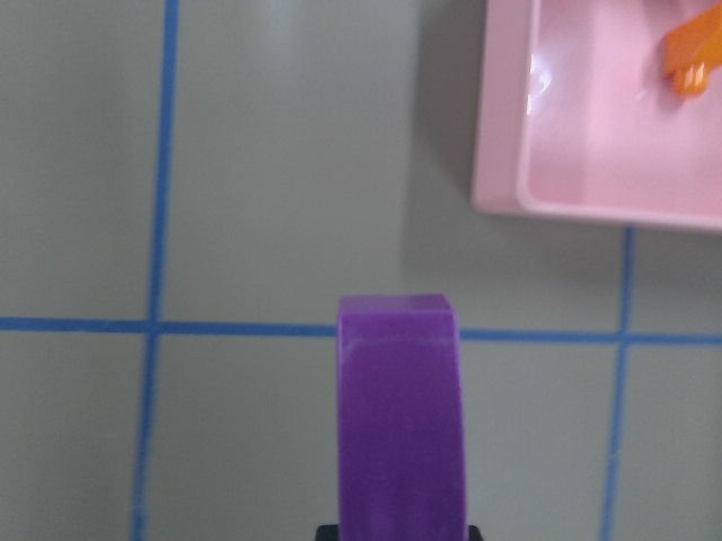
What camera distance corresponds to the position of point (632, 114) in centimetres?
47.5

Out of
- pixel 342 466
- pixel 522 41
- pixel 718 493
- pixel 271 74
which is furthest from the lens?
pixel 718 493

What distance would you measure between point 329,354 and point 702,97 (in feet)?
1.38

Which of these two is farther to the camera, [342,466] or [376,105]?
[376,105]

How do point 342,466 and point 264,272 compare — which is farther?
point 264,272

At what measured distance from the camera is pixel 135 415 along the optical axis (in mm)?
398

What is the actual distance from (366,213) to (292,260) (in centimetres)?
7.2

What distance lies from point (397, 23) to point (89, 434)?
407mm

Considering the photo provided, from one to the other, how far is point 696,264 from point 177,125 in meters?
0.48

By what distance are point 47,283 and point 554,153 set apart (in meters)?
0.42

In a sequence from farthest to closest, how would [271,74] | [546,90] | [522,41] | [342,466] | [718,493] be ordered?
[718,493] → [546,90] → [271,74] → [522,41] → [342,466]

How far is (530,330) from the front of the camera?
461mm

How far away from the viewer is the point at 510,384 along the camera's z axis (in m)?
0.46

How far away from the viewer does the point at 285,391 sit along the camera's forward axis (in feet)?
1.38

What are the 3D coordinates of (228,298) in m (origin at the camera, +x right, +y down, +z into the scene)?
(-0.104, 0.019, 0.412)

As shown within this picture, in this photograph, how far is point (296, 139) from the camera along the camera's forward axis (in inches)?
16.63

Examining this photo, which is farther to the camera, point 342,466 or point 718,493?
point 718,493

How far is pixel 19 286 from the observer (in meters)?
0.38

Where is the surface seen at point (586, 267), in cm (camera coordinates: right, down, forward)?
(20.1, -0.5, 47.0)

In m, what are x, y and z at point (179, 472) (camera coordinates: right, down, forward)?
(-0.140, 0.154, 0.404)

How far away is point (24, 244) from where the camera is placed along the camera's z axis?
382 millimetres

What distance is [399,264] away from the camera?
438 mm

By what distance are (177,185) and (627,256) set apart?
0.39 meters
